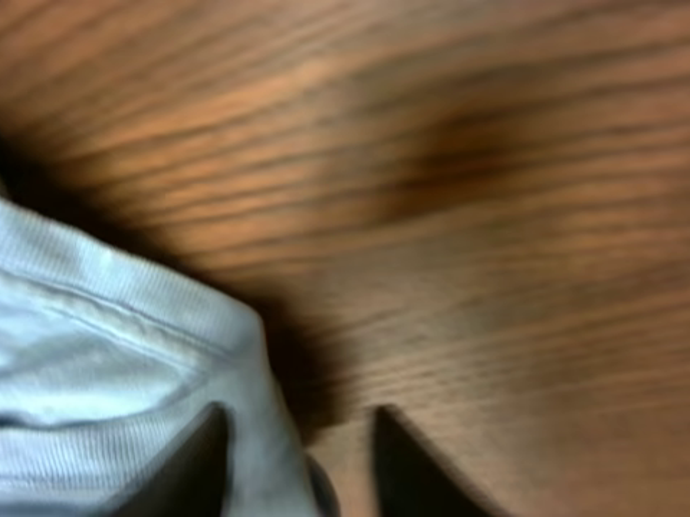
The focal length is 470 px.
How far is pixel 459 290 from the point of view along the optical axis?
13.6cm

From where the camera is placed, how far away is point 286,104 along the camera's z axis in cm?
12.2

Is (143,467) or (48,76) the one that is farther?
(143,467)

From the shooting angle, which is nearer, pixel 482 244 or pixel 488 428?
pixel 482 244

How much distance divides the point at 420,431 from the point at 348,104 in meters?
0.105

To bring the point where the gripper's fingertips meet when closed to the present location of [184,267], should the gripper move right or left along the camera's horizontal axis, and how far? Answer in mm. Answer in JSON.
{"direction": "left", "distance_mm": 41}

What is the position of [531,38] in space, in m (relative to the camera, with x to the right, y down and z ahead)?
(0.043, -0.051, 0.112)

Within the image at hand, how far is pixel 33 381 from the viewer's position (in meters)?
0.142

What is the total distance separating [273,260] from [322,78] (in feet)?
0.175

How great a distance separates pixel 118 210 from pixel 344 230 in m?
0.071

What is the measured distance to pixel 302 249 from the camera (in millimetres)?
137

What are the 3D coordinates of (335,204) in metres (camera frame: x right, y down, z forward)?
(-0.003, -0.015, 0.131)

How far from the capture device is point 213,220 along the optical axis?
0.137 m

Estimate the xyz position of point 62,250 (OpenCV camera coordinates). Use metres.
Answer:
(-0.084, -0.002, 0.130)

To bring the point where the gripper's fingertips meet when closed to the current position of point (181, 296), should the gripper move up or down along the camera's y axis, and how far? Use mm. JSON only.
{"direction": "up", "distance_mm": 23}

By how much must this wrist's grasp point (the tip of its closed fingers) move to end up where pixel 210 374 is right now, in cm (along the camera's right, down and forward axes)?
(-3.2, 0.1, 4.6)

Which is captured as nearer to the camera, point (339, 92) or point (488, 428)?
point (339, 92)

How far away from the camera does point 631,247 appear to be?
127mm

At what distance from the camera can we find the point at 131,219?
5.49 inches

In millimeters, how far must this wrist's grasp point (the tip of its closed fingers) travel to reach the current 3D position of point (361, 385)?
59

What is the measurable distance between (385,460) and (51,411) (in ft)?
0.403

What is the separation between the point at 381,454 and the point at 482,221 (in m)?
0.069

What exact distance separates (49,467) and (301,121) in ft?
0.459

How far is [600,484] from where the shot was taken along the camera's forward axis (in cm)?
15.5

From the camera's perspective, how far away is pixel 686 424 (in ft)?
0.471
